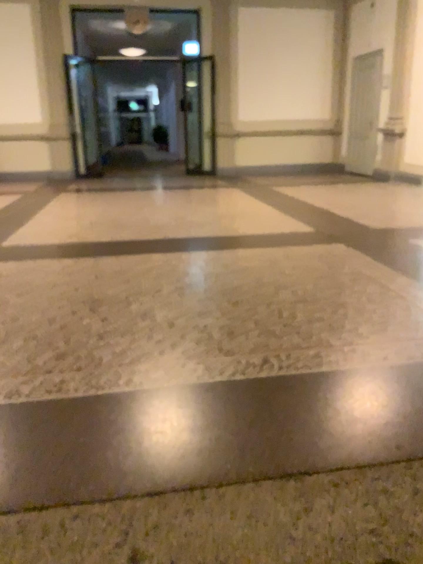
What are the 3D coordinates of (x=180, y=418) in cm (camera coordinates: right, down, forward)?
(-10, 46, 155)

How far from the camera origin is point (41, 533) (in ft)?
3.69

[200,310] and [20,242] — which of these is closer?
[200,310]

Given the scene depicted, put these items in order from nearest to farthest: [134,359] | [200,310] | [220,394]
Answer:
[220,394]
[134,359]
[200,310]

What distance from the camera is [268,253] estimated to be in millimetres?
3523

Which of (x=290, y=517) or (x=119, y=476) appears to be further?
(x=119, y=476)

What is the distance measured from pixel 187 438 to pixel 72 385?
56 cm

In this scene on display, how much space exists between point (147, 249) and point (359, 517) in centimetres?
280

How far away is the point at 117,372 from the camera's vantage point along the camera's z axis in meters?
1.87

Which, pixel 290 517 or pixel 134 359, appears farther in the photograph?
pixel 134 359

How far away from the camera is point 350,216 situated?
186 inches

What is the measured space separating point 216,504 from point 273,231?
3.21m

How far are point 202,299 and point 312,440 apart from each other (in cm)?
129

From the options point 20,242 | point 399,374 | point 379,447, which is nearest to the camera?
point 379,447

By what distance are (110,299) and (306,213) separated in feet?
9.26

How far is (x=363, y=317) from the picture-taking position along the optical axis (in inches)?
92.0

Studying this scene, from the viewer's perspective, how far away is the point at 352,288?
274cm

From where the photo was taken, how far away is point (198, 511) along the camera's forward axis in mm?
1179

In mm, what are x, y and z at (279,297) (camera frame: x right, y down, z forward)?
(379, 118, 2623)

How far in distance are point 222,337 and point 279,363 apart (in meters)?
0.34

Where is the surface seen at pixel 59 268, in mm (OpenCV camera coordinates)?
(-1028, -48, 3258)

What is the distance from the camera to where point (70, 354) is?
2033mm

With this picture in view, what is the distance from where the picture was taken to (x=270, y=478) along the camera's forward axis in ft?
4.23
